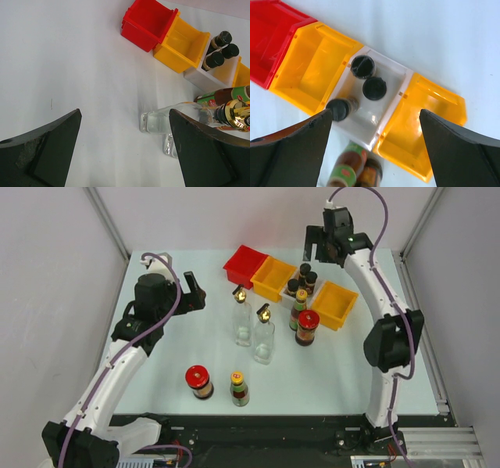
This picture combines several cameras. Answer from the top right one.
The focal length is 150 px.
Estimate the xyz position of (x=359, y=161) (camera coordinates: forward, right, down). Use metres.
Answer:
(0.276, -0.032, 0.122)

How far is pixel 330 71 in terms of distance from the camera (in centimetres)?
37.0

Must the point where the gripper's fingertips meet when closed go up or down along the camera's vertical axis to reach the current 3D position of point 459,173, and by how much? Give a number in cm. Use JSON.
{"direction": "down", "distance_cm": 2.4}

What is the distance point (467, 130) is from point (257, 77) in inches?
14.94

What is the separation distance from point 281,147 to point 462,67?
14.71 inches

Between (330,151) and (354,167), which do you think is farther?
(330,151)

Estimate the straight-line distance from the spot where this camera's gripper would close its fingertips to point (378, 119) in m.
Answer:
0.22

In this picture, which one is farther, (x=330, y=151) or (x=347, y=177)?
(x=330, y=151)

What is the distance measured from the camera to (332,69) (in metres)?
0.37

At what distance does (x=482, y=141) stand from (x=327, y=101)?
26.5 centimetres

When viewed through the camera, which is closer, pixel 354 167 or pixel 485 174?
pixel 485 174

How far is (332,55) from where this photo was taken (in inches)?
14.50

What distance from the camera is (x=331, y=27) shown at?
368 mm

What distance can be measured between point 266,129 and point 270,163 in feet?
1.34

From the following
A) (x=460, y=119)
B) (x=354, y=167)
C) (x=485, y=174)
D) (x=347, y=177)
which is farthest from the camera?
(x=460, y=119)

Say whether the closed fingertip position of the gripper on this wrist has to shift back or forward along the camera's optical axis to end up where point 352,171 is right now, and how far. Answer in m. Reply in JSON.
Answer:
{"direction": "forward", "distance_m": 0.096}

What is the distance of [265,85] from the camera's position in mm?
302

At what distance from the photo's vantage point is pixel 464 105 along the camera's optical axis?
0.965 ft

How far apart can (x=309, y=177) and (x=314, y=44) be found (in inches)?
12.53

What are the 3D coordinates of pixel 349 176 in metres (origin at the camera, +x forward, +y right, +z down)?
(0.237, -0.042, 0.128)

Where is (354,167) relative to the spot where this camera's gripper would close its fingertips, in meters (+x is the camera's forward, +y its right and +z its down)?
(0.106, -0.036, 0.107)

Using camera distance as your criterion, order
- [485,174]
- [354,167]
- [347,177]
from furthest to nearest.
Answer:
1. [354,167]
2. [347,177]
3. [485,174]

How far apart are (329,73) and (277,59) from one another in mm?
109

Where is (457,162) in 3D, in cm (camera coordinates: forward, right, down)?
(8.1, 4.3, 3.6)

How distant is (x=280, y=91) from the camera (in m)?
0.31

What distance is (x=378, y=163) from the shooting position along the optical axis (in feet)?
1.20

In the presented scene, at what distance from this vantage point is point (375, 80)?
25.5 cm
